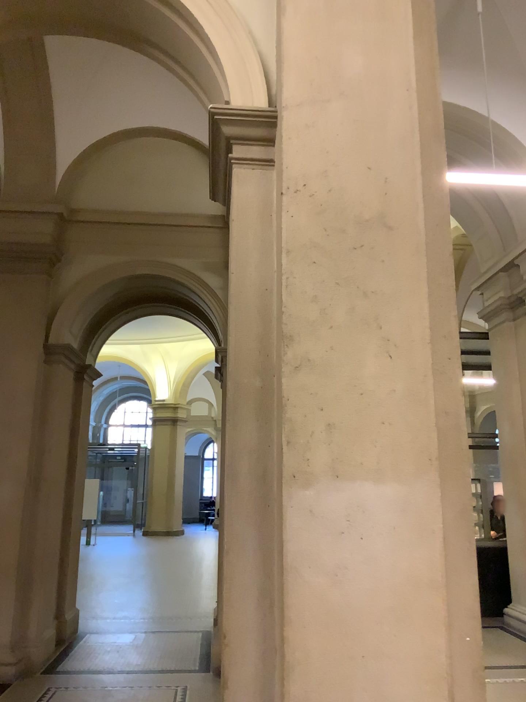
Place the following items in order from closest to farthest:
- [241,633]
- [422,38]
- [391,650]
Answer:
[391,650]
[241,633]
[422,38]

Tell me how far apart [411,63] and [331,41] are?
336mm

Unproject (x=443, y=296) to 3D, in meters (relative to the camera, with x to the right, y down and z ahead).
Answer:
(0.74, -0.19, 2.35)

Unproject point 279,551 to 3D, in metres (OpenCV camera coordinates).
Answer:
(0.06, 0.71, 2.00)

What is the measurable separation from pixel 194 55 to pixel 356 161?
1147mm

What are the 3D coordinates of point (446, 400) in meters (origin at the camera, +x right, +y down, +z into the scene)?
(0.67, 0.21, 2.12)

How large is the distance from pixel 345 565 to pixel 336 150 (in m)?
1.48

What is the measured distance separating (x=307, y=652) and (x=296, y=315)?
3.57ft

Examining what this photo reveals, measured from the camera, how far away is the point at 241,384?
2.16m

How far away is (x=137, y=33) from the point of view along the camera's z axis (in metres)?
2.99

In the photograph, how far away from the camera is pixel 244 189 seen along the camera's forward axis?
2.36 metres

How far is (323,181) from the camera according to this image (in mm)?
2176

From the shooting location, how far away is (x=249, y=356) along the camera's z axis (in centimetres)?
220

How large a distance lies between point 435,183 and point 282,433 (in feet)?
4.09

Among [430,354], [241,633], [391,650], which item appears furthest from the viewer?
[430,354]

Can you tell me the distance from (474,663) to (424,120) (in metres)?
2.04

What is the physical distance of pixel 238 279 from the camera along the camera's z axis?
2.26 meters

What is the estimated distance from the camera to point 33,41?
310 cm

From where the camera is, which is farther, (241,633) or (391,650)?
(241,633)

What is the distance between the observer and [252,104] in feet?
7.98

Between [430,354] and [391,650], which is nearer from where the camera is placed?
[391,650]

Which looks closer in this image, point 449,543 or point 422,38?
point 449,543

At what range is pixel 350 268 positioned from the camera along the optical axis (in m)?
2.11
